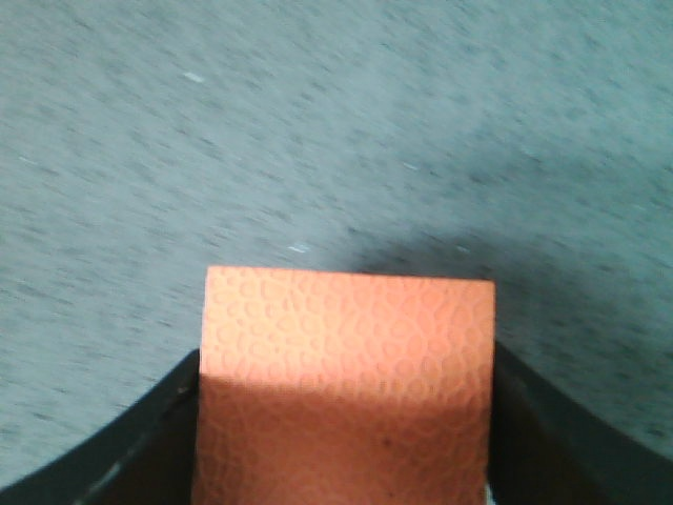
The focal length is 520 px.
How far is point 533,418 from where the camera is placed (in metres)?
0.079

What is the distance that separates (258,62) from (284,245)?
87 mm

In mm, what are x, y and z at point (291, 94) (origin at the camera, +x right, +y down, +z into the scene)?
(-19, -65, 232)

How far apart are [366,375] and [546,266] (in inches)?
5.16

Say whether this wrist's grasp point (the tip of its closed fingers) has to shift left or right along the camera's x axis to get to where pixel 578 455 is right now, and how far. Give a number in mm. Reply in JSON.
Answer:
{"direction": "right", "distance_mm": 29}

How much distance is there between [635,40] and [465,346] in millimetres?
183

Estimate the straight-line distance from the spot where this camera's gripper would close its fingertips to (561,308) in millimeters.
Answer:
116

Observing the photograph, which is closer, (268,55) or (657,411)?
(657,411)

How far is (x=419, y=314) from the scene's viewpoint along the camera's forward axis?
98mm

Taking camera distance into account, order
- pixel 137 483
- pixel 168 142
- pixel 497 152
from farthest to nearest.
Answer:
pixel 168 142 → pixel 497 152 → pixel 137 483

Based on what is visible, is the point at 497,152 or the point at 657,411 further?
the point at 497,152

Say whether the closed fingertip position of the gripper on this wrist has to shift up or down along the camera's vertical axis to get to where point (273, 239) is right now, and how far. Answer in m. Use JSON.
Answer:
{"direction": "up", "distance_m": 0.032}

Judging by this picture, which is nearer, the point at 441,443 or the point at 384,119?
the point at 441,443

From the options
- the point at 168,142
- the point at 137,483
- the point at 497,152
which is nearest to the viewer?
the point at 137,483

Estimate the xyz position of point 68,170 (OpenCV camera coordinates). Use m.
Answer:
(-0.123, -0.032, 0.243)

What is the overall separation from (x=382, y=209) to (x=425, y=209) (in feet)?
0.058

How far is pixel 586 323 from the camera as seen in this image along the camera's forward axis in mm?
194

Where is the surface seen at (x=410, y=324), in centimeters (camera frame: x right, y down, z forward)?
(1.5, 1.6, 9.8)

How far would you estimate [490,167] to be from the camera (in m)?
0.212

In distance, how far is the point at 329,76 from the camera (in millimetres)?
231

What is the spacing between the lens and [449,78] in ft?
0.729

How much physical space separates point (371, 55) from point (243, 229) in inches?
3.76

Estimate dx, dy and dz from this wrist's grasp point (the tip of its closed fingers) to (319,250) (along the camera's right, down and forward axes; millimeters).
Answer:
(-9, -28, 100)

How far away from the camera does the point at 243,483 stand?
69 mm

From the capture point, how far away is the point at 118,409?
0.217 meters

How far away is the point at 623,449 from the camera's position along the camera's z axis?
0.225 ft

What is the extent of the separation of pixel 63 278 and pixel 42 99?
90 mm
